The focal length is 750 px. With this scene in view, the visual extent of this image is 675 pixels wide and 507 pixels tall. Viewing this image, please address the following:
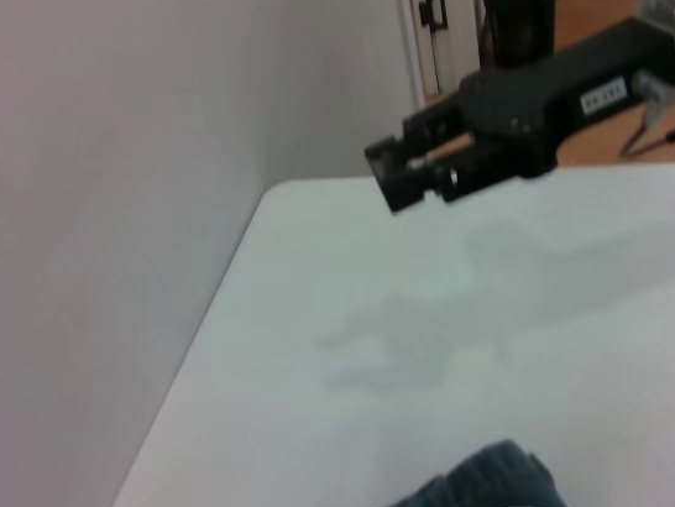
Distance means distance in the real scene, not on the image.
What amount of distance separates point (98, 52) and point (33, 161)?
97 millimetres

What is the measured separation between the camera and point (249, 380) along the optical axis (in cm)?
55.1

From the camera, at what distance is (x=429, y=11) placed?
6.924 ft

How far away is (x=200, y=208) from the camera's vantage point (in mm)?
611

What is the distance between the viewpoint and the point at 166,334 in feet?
1.834

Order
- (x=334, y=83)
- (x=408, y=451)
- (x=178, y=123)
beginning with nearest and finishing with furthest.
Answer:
1. (x=408, y=451)
2. (x=178, y=123)
3. (x=334, y=83)

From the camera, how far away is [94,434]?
18.70 inches

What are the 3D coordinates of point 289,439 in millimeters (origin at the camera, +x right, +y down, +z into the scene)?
(-32, 124, 502)

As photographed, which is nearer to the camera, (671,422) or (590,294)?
(671,422)

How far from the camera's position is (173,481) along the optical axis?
497 mm

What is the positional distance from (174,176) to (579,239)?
314mm

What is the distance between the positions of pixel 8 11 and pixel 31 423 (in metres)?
0.226

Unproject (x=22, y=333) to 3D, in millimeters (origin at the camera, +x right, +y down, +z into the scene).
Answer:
(-173, 44, 414)

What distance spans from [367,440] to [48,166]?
10.18 inches

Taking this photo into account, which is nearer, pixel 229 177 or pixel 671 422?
pixel 671 422

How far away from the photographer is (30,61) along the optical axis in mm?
421

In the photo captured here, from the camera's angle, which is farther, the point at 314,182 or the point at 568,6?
the point at 568,6

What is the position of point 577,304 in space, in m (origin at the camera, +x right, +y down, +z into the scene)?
(0.169, 0.036, 0.537)

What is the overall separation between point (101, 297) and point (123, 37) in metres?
0.175

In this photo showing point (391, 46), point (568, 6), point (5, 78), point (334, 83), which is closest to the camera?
point (5, 78)

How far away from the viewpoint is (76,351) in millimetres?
458

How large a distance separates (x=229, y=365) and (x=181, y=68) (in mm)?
231

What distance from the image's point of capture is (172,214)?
1.862ft
